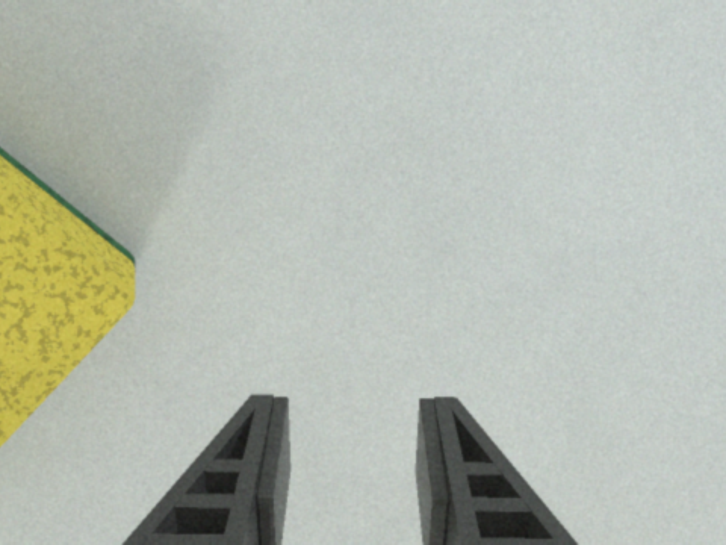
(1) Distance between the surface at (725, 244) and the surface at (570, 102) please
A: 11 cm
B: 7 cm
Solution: B
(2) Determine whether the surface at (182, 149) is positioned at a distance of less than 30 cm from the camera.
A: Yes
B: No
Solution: A
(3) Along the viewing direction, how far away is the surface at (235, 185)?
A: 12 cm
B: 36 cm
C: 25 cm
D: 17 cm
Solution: D
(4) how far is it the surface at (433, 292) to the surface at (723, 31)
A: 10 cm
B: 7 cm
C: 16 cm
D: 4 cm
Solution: A
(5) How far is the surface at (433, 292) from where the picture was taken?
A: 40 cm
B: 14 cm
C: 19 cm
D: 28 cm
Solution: C
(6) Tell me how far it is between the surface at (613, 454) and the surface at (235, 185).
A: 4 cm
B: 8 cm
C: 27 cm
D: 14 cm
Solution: D
